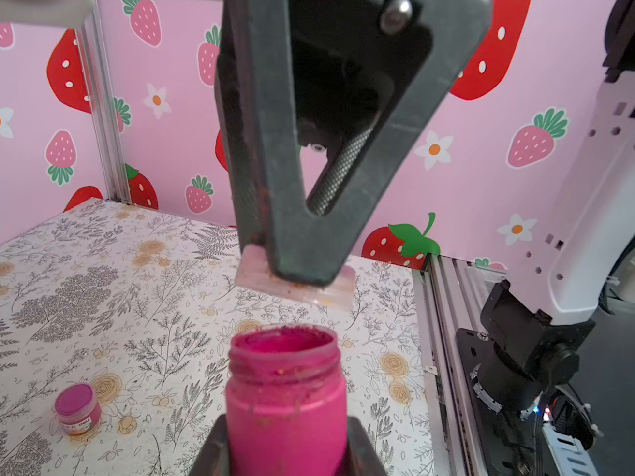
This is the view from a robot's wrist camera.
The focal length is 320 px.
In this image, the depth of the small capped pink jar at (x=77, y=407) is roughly twenty-nine centimetres.
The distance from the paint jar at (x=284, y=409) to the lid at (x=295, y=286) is three centimetres.
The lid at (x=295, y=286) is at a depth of eight centimetres.
